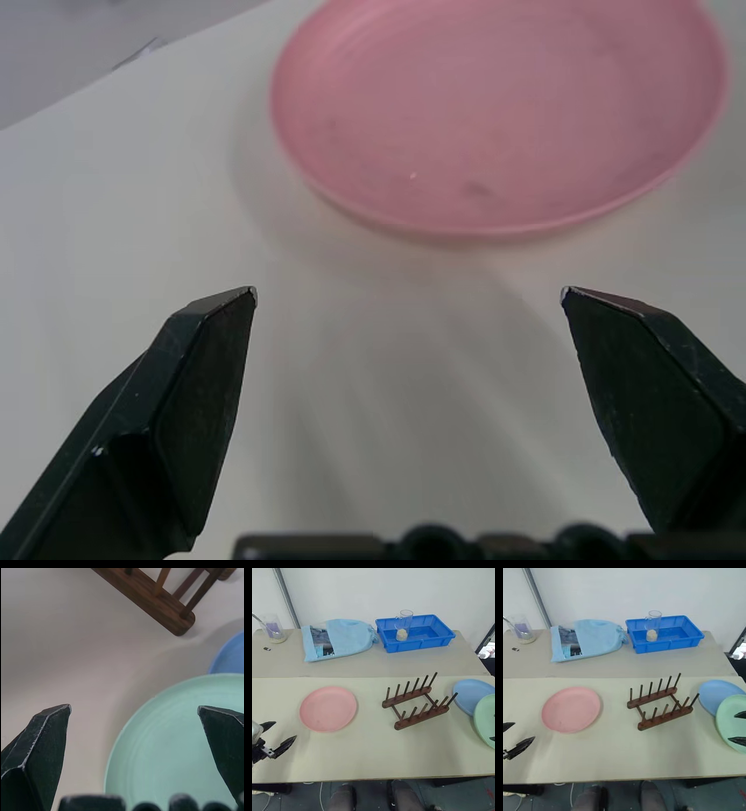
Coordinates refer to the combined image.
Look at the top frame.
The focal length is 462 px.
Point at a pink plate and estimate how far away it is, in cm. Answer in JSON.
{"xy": [502, 107], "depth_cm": 21.2}
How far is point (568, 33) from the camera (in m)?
0.23
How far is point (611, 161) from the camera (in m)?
0.18
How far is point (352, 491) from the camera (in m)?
0.14
